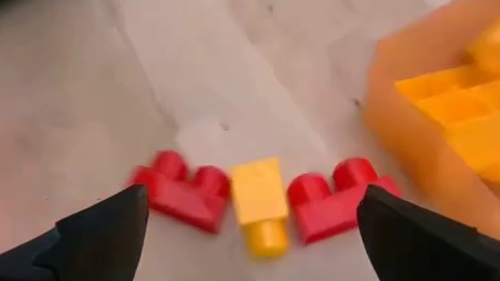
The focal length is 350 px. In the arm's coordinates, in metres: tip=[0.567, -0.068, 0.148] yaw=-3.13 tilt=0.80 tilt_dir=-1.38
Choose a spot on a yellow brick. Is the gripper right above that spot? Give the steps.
Yellow brick: at (258, 203)
Where the gripper would land: (274, 248)
Error right in the picture ≈ -0.009 m
Error up in the picture ≈ 0.028 m
Picture right, in the arm's axes = (cos(yaw), sin(yaw)) = (cos(-3.13), sin(-3.13)) = (-1.000, -0.012)
Picture up, in the arm's axes = (-sin(yaw), cos(yaw)) = (0.012, -1.000)
Move = error right × picture right + error up × picture up = -0.009 × (-1.000, -0.012) + 0.028 × (0.012, -1.000) = (0.009, -0.028) m
Target = tip + move = (0.567, -0.068) + (0.009, -0.028) = (0.576, -0.096) m
Distance to move = √(0.009² + (-0.028)²) = 0.029 m
Lined up (within 0.02 m)? 0.029 ≥ 0.02, so no
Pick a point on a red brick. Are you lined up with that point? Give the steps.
Red brick: at (181, 189)
Where the gripper would land: (274, 248)
Error right in the picture ≈ -0.064 m
Error up in the picture ≈ 0.042 m
Picture right, in the arm's axes = (cos(yaw), sin(yaw)) = (cos(-3.13), sin(-3.13)) = (-1.000, -0.012)
Picture up, in the arm's axes = (-sin(yaw), cos(yaw)) = (0.012, -1.000)
Move = error right × picture right + error up × picture up = -0.064 × (-1.000, -0.012) + 0.042 × (0.012, -1.000) = (0.065, -0.041) m
Target = tip + move = (0.567, -0.068) + (0.065, -0.041) = (0.632, -0.109) m
Distance to move = √(0.065² + (-0.041)²) = 0.077 m
Lined up (within 0.02 m)? 0.077 ≥ 0.02, so no
